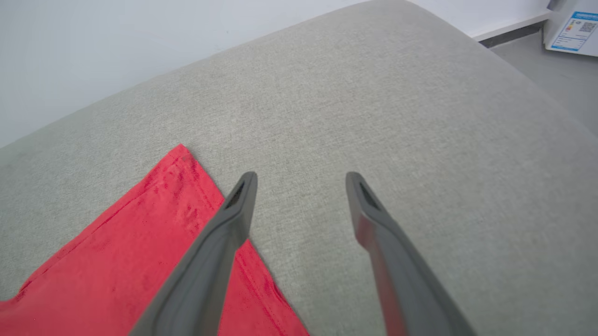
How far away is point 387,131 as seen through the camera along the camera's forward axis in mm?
218

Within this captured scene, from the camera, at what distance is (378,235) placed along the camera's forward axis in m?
0.076

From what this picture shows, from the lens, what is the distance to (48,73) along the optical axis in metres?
0.499

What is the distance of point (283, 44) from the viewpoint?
1.154 ft

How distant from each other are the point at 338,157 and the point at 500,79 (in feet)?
0.633

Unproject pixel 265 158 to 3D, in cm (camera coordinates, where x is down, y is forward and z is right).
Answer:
(-0.7, 22.6, -3.2)

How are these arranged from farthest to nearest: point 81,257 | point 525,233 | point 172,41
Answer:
point 172,41
point 81,257
point 525,233

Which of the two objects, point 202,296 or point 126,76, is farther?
point 126,76

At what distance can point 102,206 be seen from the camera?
0.794ft

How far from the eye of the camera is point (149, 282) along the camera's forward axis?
0.599 ft

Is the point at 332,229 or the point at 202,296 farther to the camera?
the point at 332,229

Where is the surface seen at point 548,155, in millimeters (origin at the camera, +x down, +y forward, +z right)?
(-8, 180, 209)

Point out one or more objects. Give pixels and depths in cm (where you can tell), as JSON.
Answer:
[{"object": "blue-and-white printed label", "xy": [572, 30]}, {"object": "white skirting strip", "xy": [509, 28], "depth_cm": 67.0}]

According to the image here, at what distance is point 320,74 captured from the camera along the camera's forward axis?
283 millimetres

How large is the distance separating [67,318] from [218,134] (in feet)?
0.704

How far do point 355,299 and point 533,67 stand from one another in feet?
2.898

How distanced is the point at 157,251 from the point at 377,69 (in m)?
0.295

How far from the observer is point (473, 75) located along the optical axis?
239 mm
